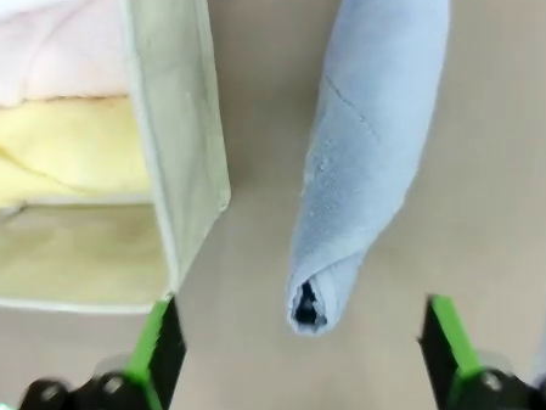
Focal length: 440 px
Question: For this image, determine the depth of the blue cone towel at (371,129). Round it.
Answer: 21 cm.

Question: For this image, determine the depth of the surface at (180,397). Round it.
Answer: 49 cm.

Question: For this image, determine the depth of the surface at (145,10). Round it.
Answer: 20 cm.

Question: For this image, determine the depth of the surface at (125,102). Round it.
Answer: 28 cm.

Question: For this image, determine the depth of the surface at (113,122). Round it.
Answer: 28 cm.

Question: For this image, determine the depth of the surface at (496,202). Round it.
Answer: 36 cm.

